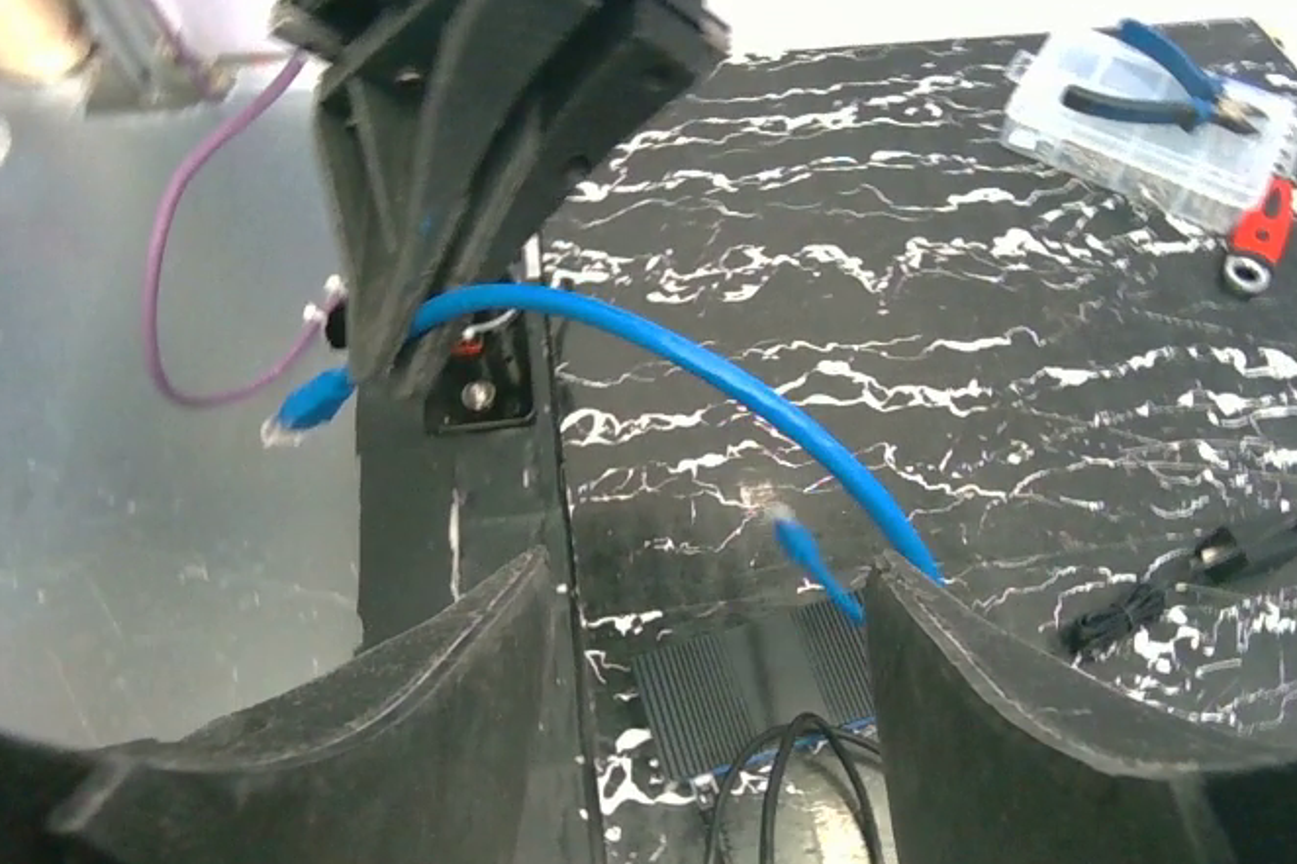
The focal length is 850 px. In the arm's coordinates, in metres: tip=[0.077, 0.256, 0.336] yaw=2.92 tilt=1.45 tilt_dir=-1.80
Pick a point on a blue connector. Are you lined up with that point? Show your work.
Blue connector: pixel (794, 539)
Where the gripper would land if lowered straight down: (675, 847)
Gap right in the picture ~ 0.067 m
Gap up in the picture ~ 0.163 m
Picture right, in the arm's axes = (cos(yaw), sin(yaw)) = (cos(2.92), sin(2.92)) = (-0.976, 0.220)
Picture up, in the arm's axes = (-sin(yaw), cos(yaw)) = (-0.220, -0.976)
Move = gap right * picture right + gap up * picture up = 0.067 * (-0.976, 0.220) + 0.163 * (-0.220, -0.976) = (-0.101, -0.144) m
Goal = tip + move = (0.077, 0.256) + (-0.101, -0.144) = (-0.024, 0.112) m
Length of the move = sqrt((-0.101)**2 + (-0.144)**2) = 0.176 m
Lined up (within 0.02 m)? 0.176 >= 0.02, so no
